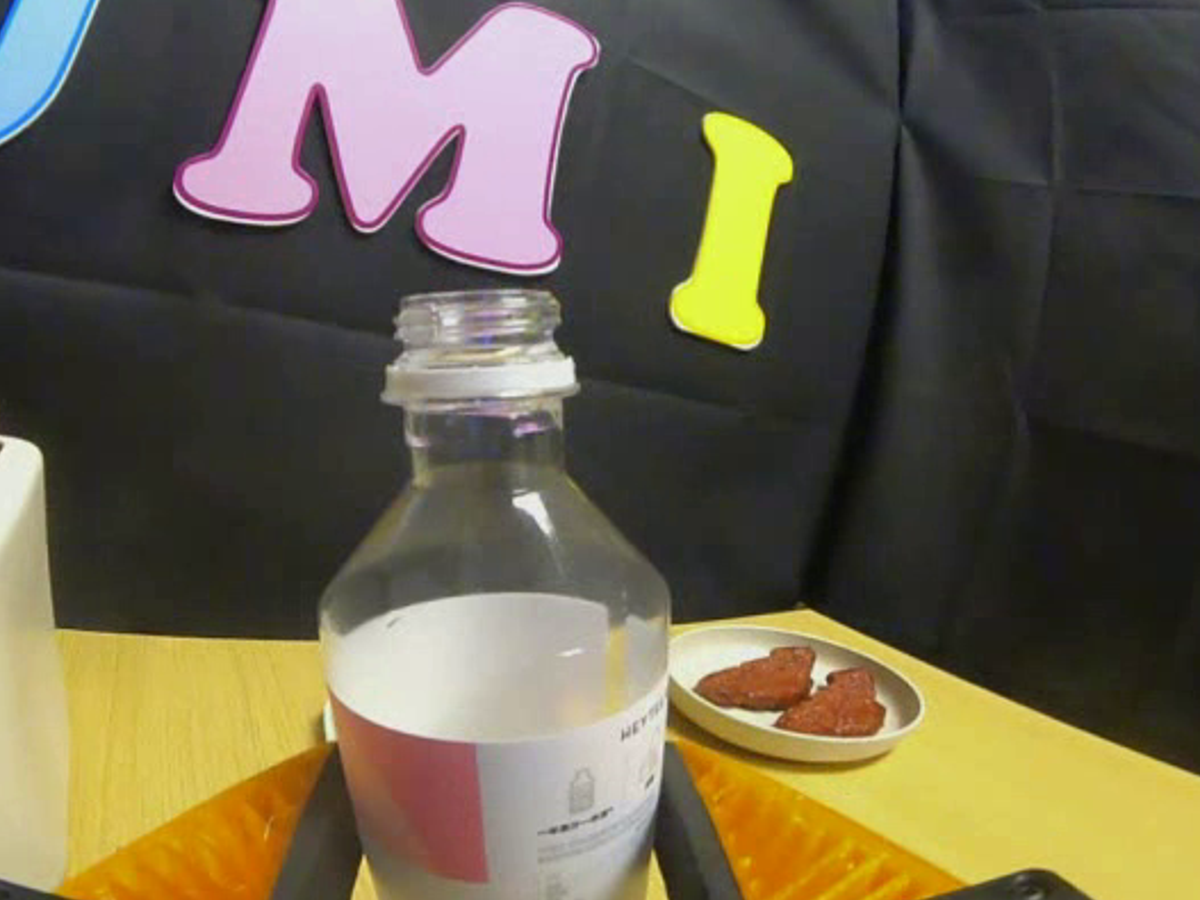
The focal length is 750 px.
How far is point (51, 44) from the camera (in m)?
0.393
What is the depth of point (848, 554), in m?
1.105
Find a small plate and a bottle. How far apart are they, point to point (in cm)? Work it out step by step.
Small plate: at (709, 648), depth ≈ 56.5 cm
Bottle: at (495, 607), depth ≈ 10.5 cm
Difference across the image ≈ 22.0 cm
Depth difference = 56.5 - 10.5 = 46.0 cm
Straight-line distance = sqrt(difference across the image^2 + depth difference^2) = sqrt(22.0^2 + 46.0^2) = 51.0 cm
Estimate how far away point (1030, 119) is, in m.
0.919
